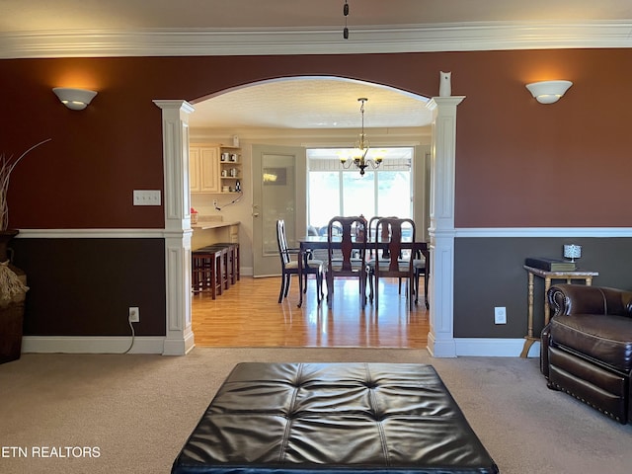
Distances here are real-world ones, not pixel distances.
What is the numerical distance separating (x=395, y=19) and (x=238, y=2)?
1081mm

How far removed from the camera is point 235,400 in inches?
64.3

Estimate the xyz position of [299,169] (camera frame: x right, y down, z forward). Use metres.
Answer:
(-0.27, -1.12, 7.21)

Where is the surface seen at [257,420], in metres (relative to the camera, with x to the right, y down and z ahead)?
(-0.20, 0.62, 1.48)

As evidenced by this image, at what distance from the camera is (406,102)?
17.6 ft

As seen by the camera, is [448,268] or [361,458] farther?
[448,268]

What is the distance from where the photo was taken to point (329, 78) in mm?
3383

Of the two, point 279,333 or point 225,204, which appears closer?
point 279,333

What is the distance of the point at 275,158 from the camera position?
7086 mm

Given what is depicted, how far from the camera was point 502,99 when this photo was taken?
326 cm

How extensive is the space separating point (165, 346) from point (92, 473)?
1.57m

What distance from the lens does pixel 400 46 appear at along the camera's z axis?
129 inches

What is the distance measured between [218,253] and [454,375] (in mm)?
3565

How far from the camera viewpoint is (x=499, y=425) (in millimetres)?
2281

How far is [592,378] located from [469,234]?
128 centimetres

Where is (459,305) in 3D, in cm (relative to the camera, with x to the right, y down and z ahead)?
(111, 53, 337)

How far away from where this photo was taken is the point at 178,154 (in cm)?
336

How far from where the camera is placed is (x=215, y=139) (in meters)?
7.25

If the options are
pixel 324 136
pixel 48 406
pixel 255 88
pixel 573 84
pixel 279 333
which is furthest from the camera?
pixel 324 136

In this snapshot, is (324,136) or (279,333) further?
(324,136)

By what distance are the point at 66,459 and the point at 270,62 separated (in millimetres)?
2837

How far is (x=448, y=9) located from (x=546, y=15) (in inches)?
27.4

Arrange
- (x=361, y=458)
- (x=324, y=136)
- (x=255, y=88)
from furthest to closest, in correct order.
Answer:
1. (x=324, y=136)
2. (x=255, y=88)
3. (x=361, y=458)
